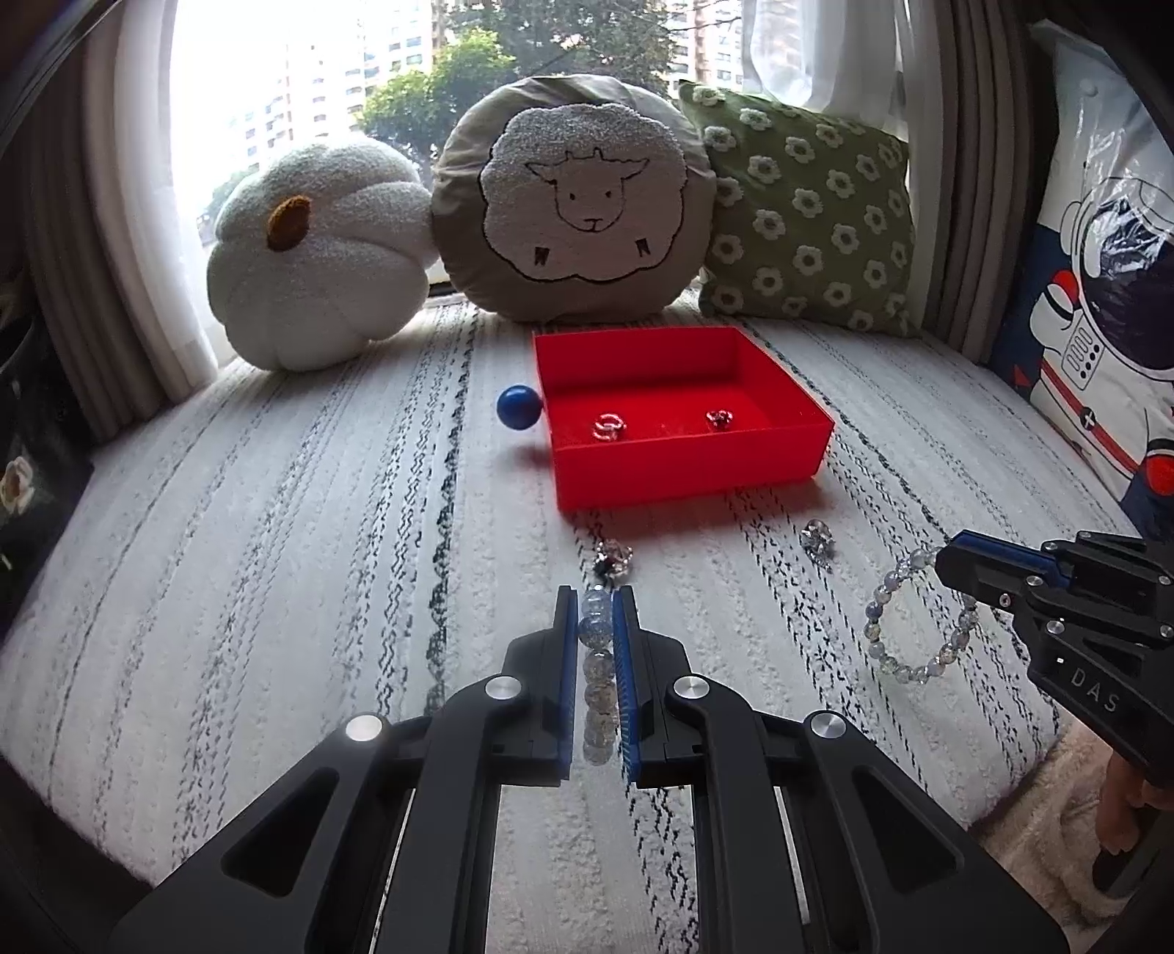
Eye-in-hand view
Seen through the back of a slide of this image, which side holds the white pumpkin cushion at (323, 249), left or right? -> right
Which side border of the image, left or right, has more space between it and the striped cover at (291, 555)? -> right
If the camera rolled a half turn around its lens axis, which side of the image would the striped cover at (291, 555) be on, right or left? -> right
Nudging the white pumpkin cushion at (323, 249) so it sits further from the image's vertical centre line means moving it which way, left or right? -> left
